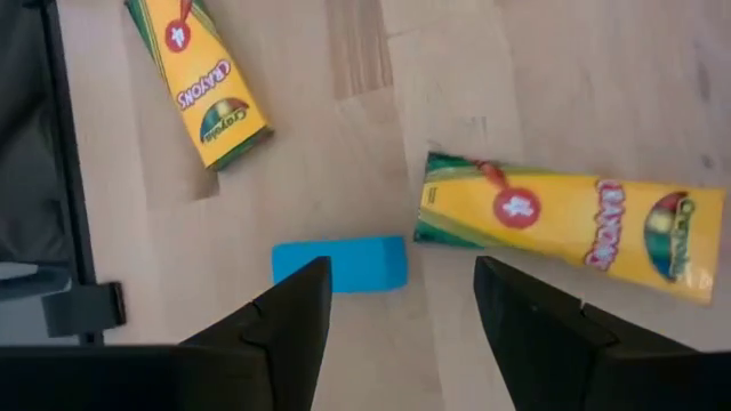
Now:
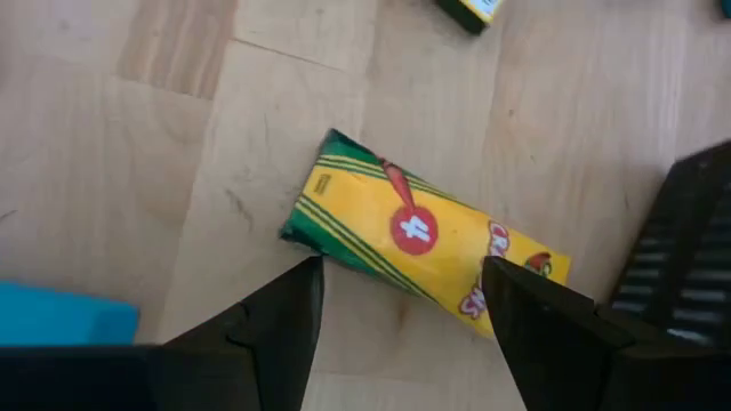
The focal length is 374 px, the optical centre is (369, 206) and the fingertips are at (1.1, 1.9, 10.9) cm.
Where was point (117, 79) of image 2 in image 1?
[337, 102]
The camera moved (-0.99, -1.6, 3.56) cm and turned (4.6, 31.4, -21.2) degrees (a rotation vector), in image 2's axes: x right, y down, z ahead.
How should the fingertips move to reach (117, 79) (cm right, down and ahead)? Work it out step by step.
Same point in image 1: (337, 102)
Lens distortion: small, but the shift is too small to rely on once the turn is undone
Depth by eye ≈ 11.0 cm
Right of the camera ≈ -7.6 cm
Down from the camera ≈ -3.8 cm
From the fingertips = (right, down, depth) - fingertips = (-7.6, -3.8, 11.0) - (1.1, 1.9, 10.9) = (-8.7, -5.7, 0.1) cm
Is that point where the fingertips would close? no
